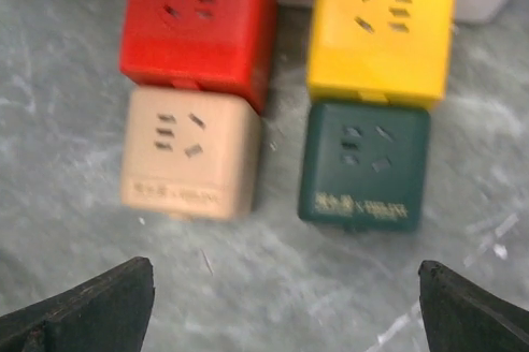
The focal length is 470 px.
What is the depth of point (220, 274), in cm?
27.6
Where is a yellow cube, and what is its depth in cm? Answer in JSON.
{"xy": [380, 40], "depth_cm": 19.8}
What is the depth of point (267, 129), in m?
0.268
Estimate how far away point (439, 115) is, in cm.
26.2
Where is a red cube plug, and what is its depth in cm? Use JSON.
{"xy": [200, 9], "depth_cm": 20.1}
